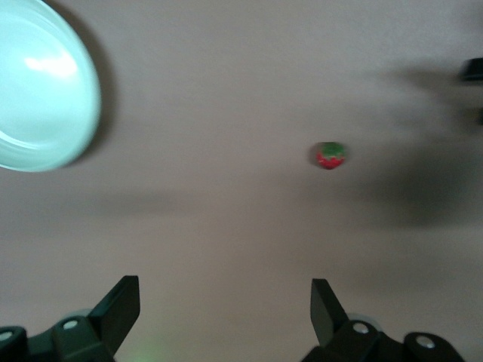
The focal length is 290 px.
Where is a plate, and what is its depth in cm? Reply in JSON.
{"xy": [38, 99], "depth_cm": 33.9}
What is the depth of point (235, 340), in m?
0.473
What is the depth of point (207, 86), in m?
0.339
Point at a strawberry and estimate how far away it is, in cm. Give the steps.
Position in the image: (330, 154)
Endpoints: (316, 155), (345, 155)
Size in pixels = 345 − 316 = 29 px
Real size ≈ 3.5 cm
Depth = focal length × real size / size in pixels = 290 × 3.5 / 29 = 35.0 cm
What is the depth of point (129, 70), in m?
0.333
